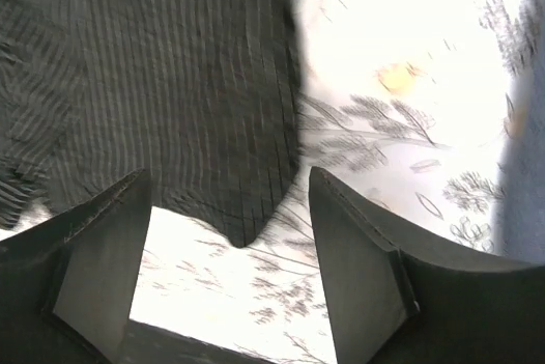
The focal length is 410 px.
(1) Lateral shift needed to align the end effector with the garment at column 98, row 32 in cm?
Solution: left by 7cm
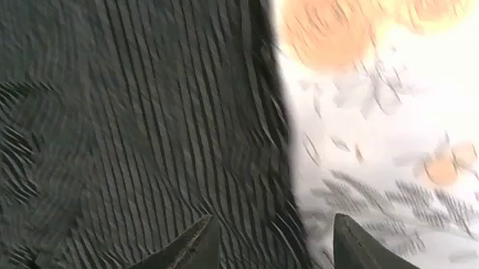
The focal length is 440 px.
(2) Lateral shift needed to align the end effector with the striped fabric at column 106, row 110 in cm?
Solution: left by 9cm
